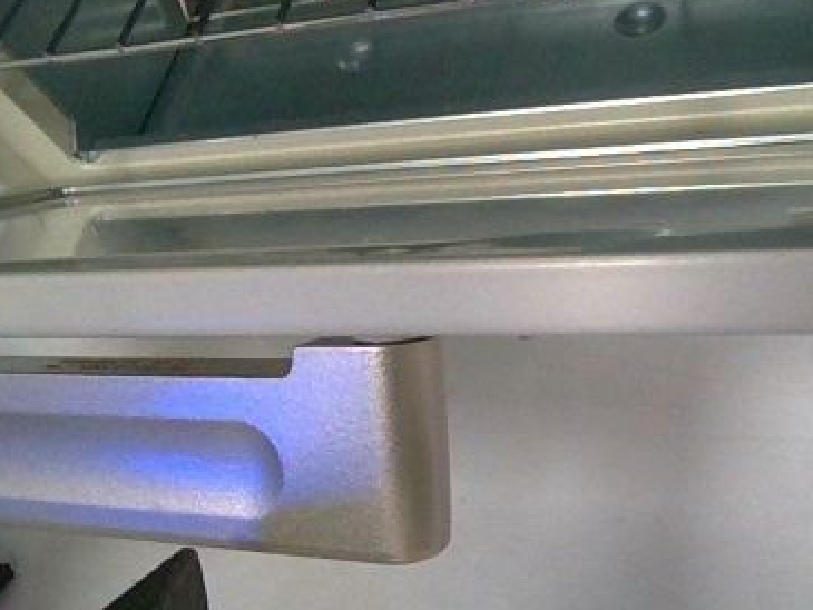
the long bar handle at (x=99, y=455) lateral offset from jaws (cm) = left: 6.3
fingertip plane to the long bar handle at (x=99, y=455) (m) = 0.031
